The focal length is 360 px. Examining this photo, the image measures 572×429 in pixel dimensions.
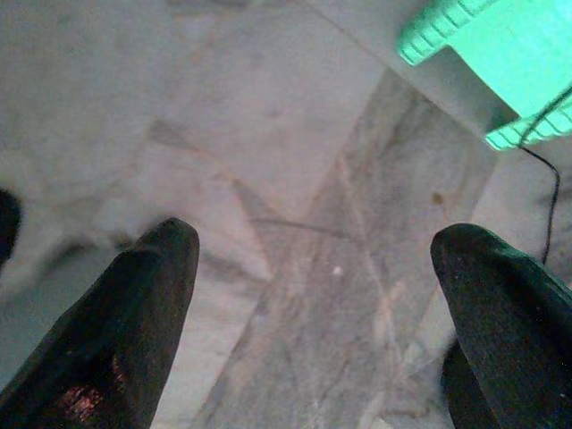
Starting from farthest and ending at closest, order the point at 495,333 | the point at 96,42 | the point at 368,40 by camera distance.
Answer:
the point at 368,40 > the point at 96,42 > the point at 495,333

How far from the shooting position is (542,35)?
1.675 feet

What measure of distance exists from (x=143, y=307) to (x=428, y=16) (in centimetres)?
71.2

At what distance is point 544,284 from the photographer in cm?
6.5

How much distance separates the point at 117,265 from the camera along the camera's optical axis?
0.070m

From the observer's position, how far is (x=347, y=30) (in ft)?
2.270

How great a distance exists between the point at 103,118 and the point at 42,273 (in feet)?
0.879

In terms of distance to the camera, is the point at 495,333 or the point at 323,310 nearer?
the point at 495,333

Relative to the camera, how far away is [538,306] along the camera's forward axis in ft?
0.203

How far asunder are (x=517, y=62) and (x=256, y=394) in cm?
70.2

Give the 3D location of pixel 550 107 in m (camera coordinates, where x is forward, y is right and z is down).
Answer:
(0.594, 0.433, -0.169)

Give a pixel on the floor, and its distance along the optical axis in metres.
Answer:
(295, 180), 0.667 metres

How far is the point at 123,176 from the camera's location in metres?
0.602

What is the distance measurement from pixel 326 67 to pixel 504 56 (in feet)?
0.958

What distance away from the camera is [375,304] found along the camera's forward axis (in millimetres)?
701

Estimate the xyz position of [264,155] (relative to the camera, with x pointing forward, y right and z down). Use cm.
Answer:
(65.4, -3.9, -9.8)

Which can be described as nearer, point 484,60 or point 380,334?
point 484,60

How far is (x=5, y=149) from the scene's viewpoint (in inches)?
22.32
